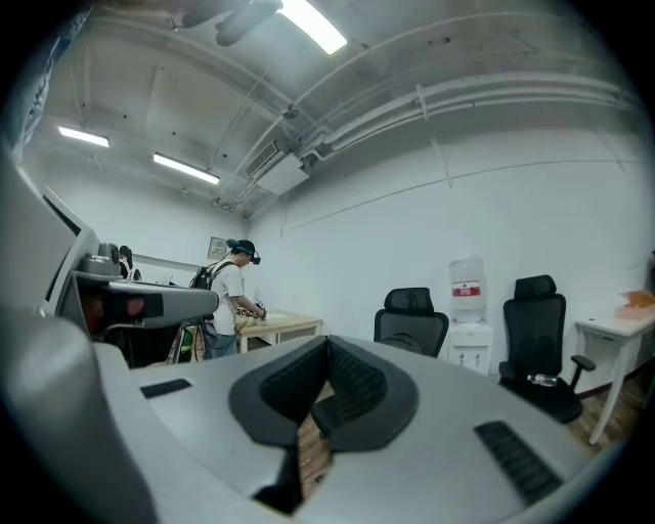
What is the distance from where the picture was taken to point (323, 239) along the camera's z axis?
198.4cm

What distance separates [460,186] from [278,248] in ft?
8.647

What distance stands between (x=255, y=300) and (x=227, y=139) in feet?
9.751

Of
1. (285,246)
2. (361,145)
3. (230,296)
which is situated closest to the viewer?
(230,296)

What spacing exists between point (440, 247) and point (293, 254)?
6.303ft

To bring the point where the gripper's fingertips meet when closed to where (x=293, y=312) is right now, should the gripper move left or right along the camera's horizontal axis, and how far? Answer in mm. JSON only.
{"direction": "left", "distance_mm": 507}

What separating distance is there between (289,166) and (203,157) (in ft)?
5.902

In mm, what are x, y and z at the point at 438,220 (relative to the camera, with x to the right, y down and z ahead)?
(959, -358, 1164)

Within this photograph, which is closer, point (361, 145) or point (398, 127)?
point (398, 127)

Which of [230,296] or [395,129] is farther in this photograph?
[395,129]

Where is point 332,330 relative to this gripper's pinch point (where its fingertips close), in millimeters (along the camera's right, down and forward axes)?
(45, 733, 1575)

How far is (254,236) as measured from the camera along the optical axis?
3.431 metres

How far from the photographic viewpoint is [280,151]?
1729 millimetres

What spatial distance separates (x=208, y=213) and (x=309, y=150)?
2.898 meters

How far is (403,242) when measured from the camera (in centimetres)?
134.3

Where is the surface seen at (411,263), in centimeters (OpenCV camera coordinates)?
(73.5, 1.8, 127.2)

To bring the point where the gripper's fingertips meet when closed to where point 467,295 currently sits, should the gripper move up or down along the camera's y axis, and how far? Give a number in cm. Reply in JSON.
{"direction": "down", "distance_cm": 16.5}

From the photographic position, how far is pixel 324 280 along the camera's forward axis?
1863mm

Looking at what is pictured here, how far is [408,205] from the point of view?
1353mm

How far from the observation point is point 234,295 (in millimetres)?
1014

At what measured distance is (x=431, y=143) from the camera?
1.237 metres

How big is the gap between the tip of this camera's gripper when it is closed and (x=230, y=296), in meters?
1.160

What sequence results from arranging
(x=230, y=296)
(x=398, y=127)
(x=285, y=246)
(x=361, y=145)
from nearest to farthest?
1. (x=230, y=296)
2. (x=398, y=127)
3. (x=361, y=145)
4. (x=285, y=246)

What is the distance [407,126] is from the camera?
1.422 m

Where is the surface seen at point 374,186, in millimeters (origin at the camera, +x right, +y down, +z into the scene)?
(517, -855, 1630)

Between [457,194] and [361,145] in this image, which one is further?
[361,145]

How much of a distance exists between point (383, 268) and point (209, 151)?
3.302 m
